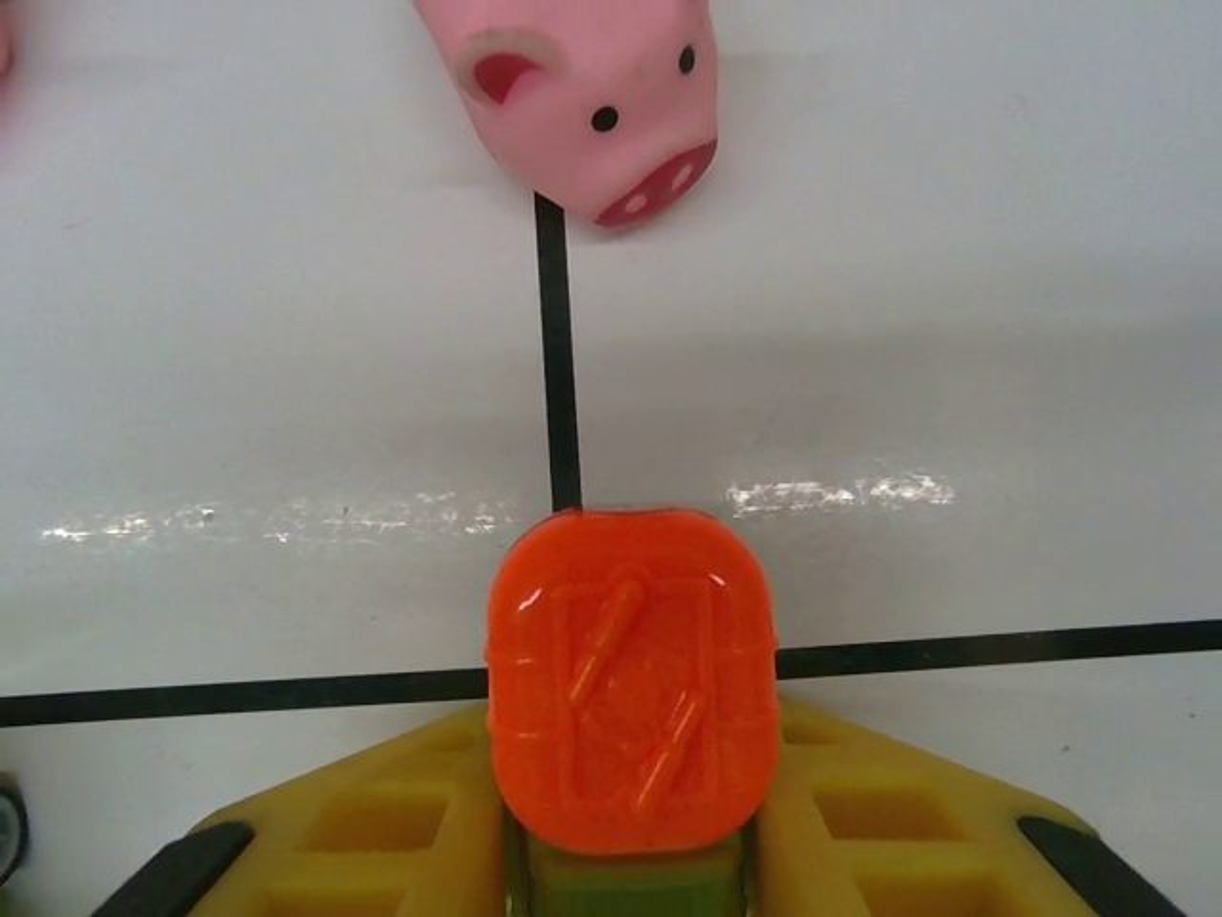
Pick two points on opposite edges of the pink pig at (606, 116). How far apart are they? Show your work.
True size ~ 2.9 cm
Opposite edges: (468, 116), (716, 116)
Size in the image = 716 - 468 = 248 px
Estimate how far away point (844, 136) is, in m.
0.104
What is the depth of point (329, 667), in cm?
10.0
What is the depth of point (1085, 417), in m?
0.101
